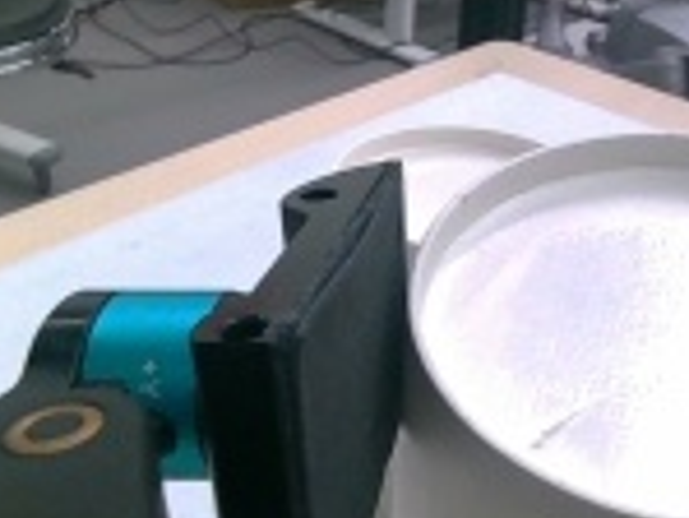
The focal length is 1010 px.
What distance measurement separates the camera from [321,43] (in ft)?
8.66

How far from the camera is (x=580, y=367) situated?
0.09 m

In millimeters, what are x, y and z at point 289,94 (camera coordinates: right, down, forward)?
(-113, -373, 2363)

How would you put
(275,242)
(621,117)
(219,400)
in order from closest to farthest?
(219,400), (275,242), (621,117)

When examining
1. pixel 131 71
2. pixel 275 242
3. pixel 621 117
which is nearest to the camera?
pixel 275 242

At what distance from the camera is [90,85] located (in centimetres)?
236.0

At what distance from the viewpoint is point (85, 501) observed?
0.07m

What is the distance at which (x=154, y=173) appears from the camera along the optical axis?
0.64 meters

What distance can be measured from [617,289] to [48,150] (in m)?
1.92

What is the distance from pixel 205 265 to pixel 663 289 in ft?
1.53

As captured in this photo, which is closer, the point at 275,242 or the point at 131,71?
the point at 275,242

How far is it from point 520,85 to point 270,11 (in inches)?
84.46

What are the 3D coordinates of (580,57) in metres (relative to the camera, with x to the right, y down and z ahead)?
(0.563, -0.484, 2.345)

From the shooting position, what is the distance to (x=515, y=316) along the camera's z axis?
0.313 ft

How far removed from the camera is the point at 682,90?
6.705 ft

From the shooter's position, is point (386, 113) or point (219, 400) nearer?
point (219, 400)

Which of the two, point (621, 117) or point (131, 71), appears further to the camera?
point (131, 71)

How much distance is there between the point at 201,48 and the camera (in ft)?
8.47

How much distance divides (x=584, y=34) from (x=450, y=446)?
8.548 ft

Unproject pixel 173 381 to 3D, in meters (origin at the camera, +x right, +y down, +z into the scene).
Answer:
(-0.012, 0.009, 0.083)

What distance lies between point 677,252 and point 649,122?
2.220ft

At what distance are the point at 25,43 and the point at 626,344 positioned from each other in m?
1.19

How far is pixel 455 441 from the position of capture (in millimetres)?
86
